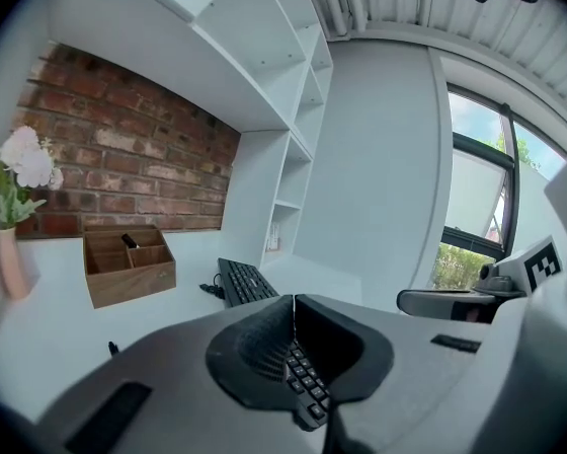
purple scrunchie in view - No.
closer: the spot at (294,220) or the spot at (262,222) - The spot at (262,222).
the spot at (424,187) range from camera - 74.7cm.
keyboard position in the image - (244,282)
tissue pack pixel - No tissue pack in view.
